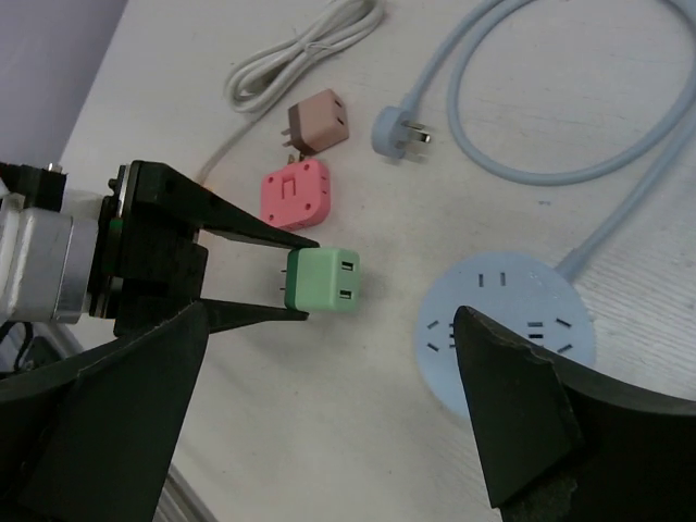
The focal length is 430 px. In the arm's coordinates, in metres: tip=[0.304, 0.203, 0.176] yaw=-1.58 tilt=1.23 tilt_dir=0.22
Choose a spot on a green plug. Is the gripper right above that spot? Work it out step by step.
Green plug: pixel (322, 280)
Where the gripper would land: (466, 349)
Gap right in the image ≈ -0.065 m
Gap up in the image ≈ 0.039 m
Image right, in the arm's axes = (cos(yaw), sin(yaw)) = (cos(-1.58), sin(-1.58)) = (-0.009, -1.000)
Image up, in the arm's axes = (-sin(yaw), cos(yaw)) = (1.000, -0.009)
Move = gap right × image right + gap up × image up = -0.065 × (-0.009, -1.000) + 0.039 × (1.000, -0.009) = (0.040, 0.065) m
New position = tip + move = (0.304, 0.203) + (0.040, 0.065) = (0.344, 0.268) m
Distance to move = √(0.040² + 0.065²) = 0.076 m
Lined up (within 0.02 m)? 0.076 ≥ 0.02, so no
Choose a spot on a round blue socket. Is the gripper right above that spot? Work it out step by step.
Round blue socket: pixel (511, 287)
Where the gripper would land: (466, 349)
Gap right in the image ≈ 0.037 m
Gap up in the image ≈ 0.031 m
Image right, in the arm's axes = (cos(yaw), sin(yaw)) = (cos(-1.58), sin(-1.58)) = (-0.009, -1.000)
Image up, in the arm's axes = (-sin(yaw), cos(yaw)) = (1.000, -0.009)
Move = gap right × image right + gap up × image up = 0.037 × (-0.009, -1.000) + 0.031 × (1.000, -0.009) = (0.031, -0.037) m
New position = tip + move = (0.304, 0.203) + (0.031, -0.037) = (0.335, 0.166) m
Distance to move = √(0.031² + (-0.037)²) = 0.048 m
Lined up (within 0.02 m)? 0.048 ≥ 0.02, so no
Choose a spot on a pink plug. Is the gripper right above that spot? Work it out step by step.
Pink plug: pixel (296, 193)
Where the gripper would land: (466, 349)
Gap right in the image ≈ -0.131 m
Gap up in the image ≈ 0.135 m
Image right, in the arm's axes = (cos(yaw), sin(yaw)) = (cos(-1.58), sin(-1.58)) = (-0.009, -1.000)
Image up, in the arm's axes = (-sin(yaw), cos(yaw)) = (1.000, -0.009)
Move = gap right × image right + gap up × image up = -0.131 × (-0.009, -1.000) + 0.135 × (1.000, -0.009) = (0.136, 0.130) m
New position = tip + move = (0.304, 0.203) + (0.136, 0.130) = (0.440, 0.333) m
Distance to move = √(0.136² + 0.130²) = 0.188 m
Lined up (within 0.02 m)? 0.188 ≥ 0.02, so no
